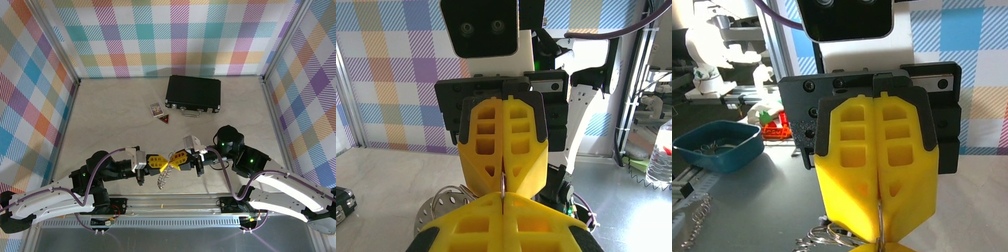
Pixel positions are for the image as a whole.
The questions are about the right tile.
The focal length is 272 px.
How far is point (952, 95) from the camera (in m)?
0.158
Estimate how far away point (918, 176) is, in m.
0.100
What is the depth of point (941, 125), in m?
0.162
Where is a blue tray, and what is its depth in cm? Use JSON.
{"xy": [719, 144], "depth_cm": 82.8}
